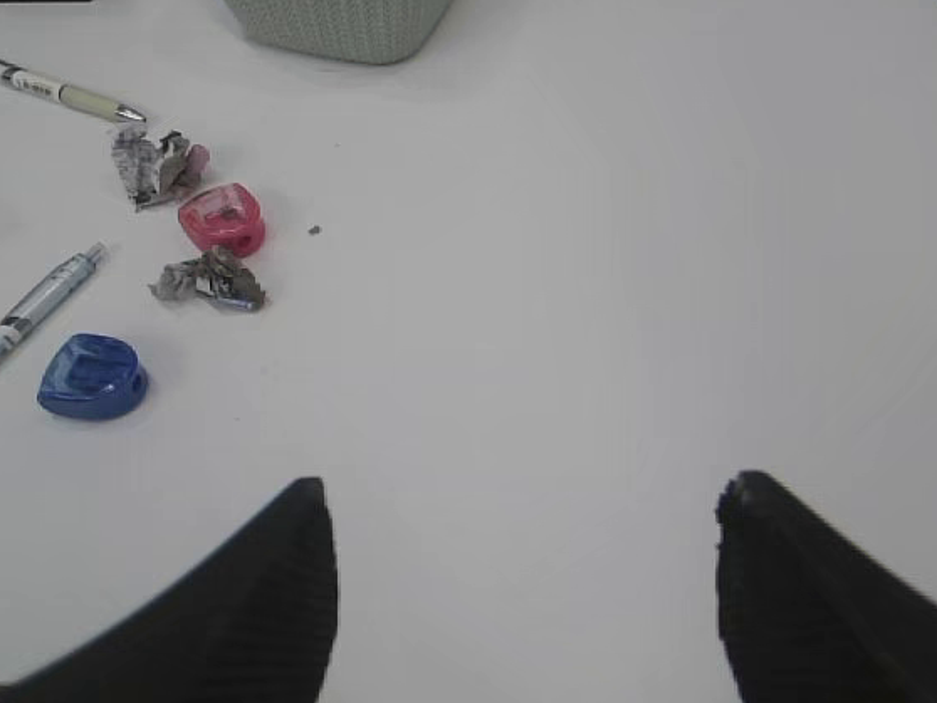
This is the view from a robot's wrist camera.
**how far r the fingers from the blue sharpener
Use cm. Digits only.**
31.0

